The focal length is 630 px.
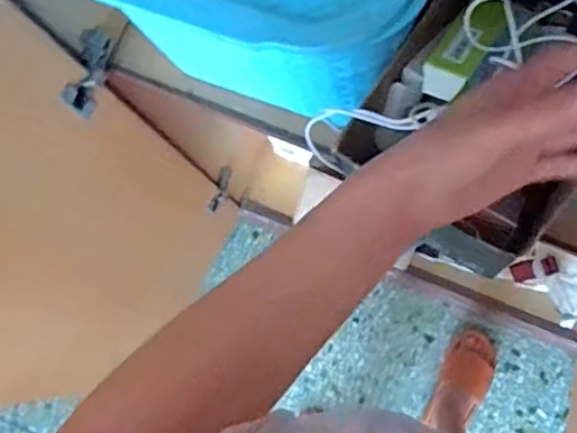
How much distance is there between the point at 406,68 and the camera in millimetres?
557

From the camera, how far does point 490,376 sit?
49.99 inches

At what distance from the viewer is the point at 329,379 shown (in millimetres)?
1340

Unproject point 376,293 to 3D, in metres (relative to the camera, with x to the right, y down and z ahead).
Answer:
(0.198, 0.166, 1.348)

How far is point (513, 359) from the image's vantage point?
126.8 centimetres

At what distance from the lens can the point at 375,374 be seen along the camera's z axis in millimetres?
1327

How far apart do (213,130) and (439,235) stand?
43.2 centimetres

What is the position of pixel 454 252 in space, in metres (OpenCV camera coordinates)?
(0.298, 0.065, 1.083)

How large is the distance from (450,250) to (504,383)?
15.17 inches

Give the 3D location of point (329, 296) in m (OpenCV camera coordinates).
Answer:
(0.025, 0.045, 0.351)

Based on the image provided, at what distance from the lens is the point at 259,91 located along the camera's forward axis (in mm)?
690

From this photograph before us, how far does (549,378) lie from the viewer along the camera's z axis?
1261 millimetres

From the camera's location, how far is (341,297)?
0.354m

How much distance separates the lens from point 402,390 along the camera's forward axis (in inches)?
51.50
